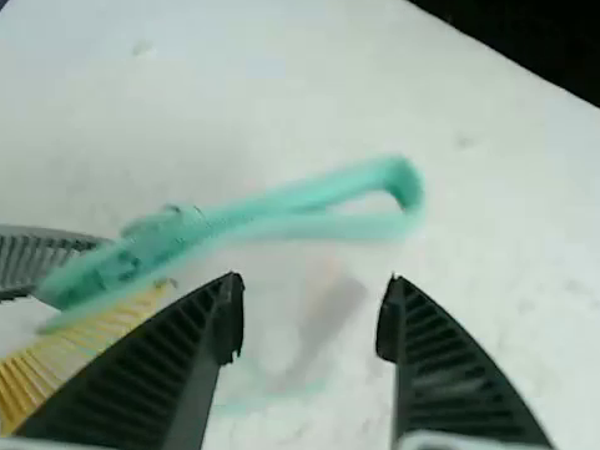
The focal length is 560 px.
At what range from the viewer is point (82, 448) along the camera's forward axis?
0.262 ft

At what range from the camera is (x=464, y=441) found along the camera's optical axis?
0.078 meters

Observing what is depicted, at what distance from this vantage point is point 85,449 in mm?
74

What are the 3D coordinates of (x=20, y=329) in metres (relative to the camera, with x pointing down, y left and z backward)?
(0.067, 0.177, -0.355)

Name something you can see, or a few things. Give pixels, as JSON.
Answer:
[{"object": "teal band", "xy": [277, 210]}]

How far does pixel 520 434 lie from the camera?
85 mm

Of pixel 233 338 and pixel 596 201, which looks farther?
pixel 596 201

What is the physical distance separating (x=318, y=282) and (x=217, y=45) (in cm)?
23.3

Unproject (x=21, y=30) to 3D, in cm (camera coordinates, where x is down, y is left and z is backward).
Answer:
(-16.6, 23.7, -46.5)

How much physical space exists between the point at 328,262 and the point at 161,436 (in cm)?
32.2

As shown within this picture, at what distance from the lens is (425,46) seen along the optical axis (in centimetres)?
50.8

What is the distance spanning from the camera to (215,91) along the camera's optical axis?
462 mm

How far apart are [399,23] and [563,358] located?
0.315 meters

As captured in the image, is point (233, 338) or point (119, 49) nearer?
point (233, 338)

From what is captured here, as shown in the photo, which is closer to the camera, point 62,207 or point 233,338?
point 233,338

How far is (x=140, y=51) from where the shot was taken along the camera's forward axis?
0.471 m

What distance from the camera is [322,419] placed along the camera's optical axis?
359mm

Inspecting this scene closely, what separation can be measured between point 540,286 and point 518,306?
0.025 meters
